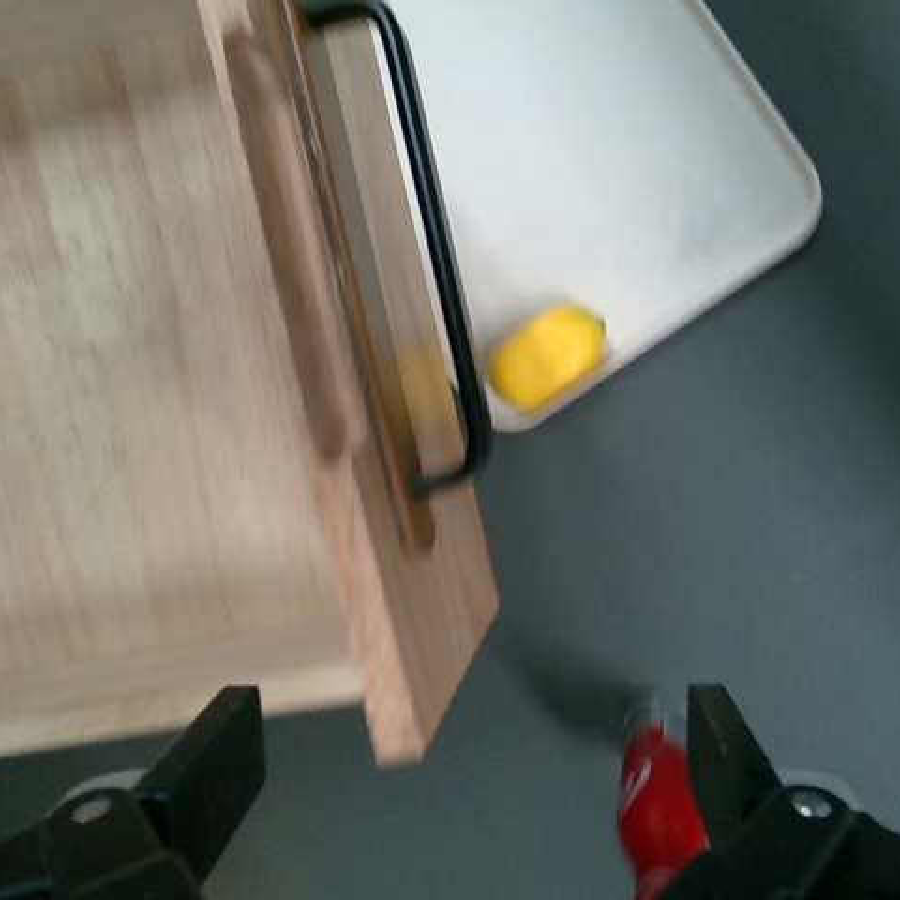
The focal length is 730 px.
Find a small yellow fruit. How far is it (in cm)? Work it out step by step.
Location: (555, 347)
Endpoints: (498, 390), (599, 317)
Apparent size = √((599 - 498)² + (390 - 317)²) = 125 px
Physical size ≈ 8.0 cm
Depth = focal length × physical size / apparent size = 730 × 8.0 / 125 = 46.7 cm
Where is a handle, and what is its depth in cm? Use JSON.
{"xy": [402, 92], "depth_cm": 22.9}
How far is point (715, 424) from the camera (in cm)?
48.6
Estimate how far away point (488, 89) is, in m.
0.477
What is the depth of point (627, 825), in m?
0.407
